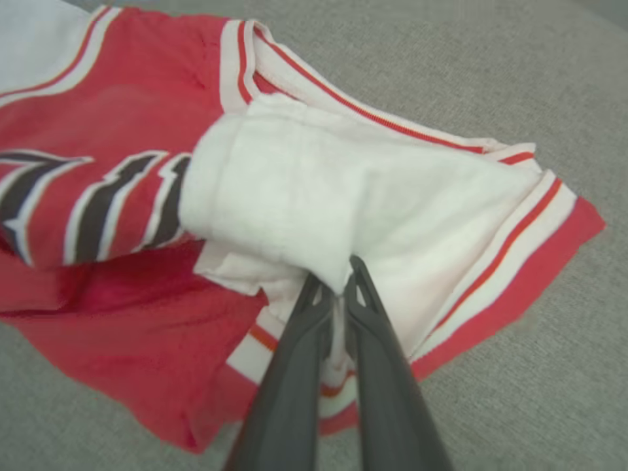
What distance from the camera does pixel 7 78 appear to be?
0.155 meters

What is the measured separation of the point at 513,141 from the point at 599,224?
0.182 ft

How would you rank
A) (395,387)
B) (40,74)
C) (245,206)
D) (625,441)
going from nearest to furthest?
(395,387) → (245,206) → (625,441) → (40,74)

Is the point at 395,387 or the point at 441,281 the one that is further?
the point at 441,281

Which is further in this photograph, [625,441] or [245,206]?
[625,441]

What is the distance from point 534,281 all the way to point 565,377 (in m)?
0.041

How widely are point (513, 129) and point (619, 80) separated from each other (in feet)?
0.295

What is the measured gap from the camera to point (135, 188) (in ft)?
0.316

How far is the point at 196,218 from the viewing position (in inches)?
3.53

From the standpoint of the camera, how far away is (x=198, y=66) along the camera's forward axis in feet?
0.521

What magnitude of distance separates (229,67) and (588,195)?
18.7 centimetres

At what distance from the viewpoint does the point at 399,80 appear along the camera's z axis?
0.169 metres

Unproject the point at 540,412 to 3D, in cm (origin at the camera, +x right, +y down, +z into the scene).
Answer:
(9.0, 7.0, 12.2)

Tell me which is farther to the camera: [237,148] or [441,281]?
[441,281]

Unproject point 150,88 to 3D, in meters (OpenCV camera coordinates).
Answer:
(-0.077, -0.069, 0.153)

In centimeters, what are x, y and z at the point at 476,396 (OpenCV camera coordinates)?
(6.4, 6.4, 12.4)

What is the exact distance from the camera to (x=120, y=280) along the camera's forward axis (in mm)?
127

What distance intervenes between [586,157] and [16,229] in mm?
237

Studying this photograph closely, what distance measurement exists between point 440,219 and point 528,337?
6.4 centimetres

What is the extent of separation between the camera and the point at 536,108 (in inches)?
6.54

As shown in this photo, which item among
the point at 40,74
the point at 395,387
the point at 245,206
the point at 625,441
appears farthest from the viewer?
the point at 40,74

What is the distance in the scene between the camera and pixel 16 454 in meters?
0.130

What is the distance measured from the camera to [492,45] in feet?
0.594
